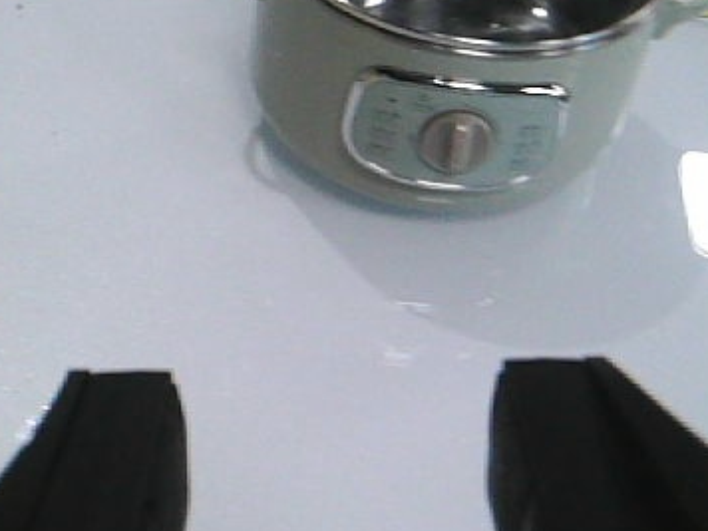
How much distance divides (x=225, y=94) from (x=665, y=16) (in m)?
0.287

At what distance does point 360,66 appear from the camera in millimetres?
518

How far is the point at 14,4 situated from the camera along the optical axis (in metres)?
0.701

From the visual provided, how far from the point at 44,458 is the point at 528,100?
17.76 inches

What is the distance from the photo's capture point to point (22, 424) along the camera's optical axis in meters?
0.486

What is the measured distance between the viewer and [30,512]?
87 millimetres

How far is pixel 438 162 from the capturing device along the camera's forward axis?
535mm

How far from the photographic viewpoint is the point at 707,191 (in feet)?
2.160

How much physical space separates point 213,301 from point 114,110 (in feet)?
0.569

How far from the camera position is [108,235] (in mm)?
571

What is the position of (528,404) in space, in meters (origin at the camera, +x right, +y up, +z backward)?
(0.018, -0.014, -0.106)

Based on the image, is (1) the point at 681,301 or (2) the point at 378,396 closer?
(2) the point at 378,396

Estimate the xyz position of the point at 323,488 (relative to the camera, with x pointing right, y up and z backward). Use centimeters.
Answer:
(-1.5, -10.6, -48.5)

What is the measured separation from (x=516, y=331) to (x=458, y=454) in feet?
0.294

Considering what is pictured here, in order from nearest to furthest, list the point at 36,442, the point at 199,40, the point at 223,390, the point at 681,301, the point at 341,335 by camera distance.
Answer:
1. the point at 36,442
2. the point at 223,390
3. the point at 341,335
4. the point at 681,301
5. the point at 199,40

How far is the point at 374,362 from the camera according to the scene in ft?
1.756

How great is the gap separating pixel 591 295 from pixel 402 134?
15.4 centimetres

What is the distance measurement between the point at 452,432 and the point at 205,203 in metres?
0.203

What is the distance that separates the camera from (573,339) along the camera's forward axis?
0.564 meters

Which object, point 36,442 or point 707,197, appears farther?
point 707,197

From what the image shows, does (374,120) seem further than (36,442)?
Yes

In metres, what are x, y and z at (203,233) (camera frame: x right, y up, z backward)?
(-0.089, 0.019, -0.580)

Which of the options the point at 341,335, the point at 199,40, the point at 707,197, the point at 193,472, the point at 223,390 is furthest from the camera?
the point at 199,40
